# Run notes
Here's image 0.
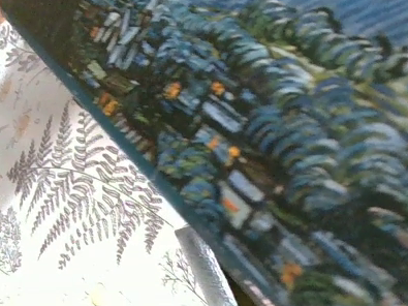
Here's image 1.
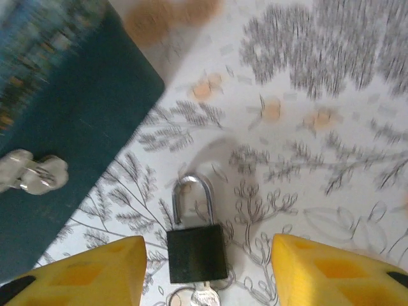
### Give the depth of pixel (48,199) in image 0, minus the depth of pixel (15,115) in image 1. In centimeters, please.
13.2cm

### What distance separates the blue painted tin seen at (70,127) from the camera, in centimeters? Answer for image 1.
12.4cm

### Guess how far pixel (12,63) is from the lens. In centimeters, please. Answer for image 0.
33.3cm

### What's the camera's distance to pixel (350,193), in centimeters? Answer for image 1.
13.3cm

